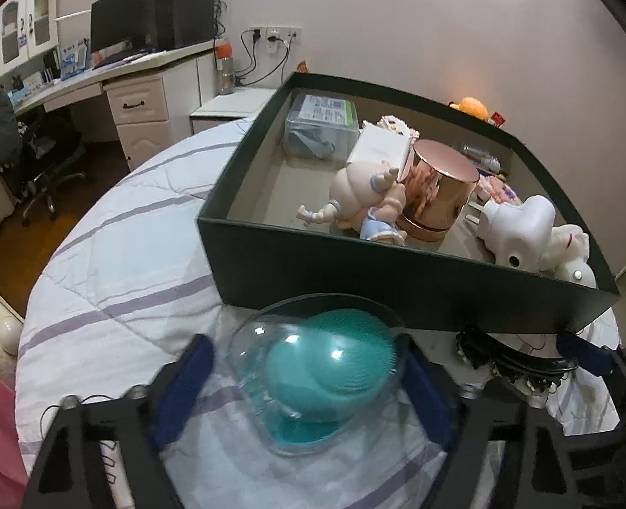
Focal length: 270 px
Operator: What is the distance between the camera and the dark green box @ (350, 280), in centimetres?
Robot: 9.7 centimetres.
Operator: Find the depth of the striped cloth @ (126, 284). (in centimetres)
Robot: 11.6 centimetres.
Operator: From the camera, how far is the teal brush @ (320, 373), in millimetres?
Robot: 82 millimetres.
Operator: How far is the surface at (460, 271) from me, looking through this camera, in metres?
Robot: 0.086 metres.
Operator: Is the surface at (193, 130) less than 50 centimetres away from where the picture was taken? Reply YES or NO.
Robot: NO.
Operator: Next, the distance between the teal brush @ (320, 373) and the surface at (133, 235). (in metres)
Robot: 0.136 metres.
